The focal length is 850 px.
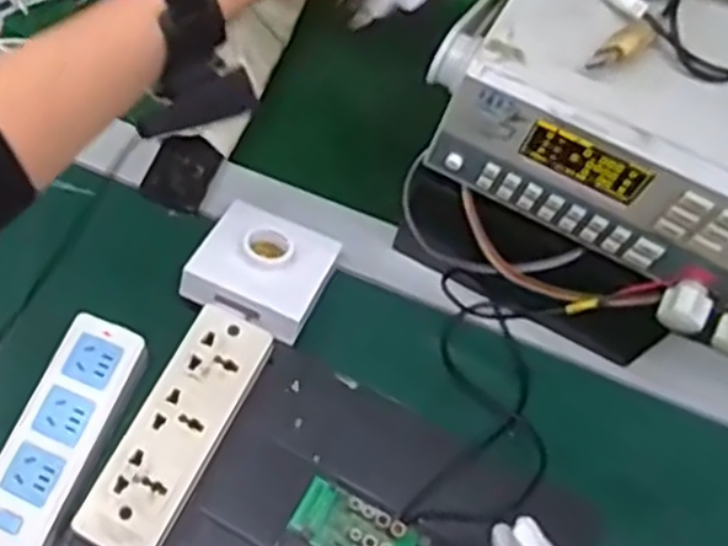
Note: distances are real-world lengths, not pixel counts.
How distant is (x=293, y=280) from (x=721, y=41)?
10.97 inches

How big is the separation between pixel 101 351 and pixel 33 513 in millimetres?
114

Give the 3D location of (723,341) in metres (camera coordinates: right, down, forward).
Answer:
(0.184, 0.037, 0.501)

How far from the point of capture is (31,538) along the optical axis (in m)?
0.493

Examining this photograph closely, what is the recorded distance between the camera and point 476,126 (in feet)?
1.611

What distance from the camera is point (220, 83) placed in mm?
477

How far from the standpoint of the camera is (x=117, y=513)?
48.4 cm

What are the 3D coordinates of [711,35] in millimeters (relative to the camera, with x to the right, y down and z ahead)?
(179, -127, 503)

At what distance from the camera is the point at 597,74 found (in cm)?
47.8

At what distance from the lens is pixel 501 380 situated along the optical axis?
2.025 ft

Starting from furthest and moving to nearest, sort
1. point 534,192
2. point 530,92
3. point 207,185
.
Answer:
point 207,185, point 534,192, point 530,92

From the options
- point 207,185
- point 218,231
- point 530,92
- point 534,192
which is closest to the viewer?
point 530,92

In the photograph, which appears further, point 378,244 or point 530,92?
point 378,244

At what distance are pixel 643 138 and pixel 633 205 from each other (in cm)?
4.6

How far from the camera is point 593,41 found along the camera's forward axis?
1.597 ft

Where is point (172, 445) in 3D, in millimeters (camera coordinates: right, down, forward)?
(-118, 107, 508)

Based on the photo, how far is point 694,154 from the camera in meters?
0.464

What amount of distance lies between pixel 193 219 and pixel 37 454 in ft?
0.702

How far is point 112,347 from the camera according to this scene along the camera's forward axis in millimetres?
553

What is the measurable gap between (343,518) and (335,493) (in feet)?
0.054

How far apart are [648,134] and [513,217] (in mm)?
100

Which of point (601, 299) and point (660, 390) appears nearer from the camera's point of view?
point (601, 299)
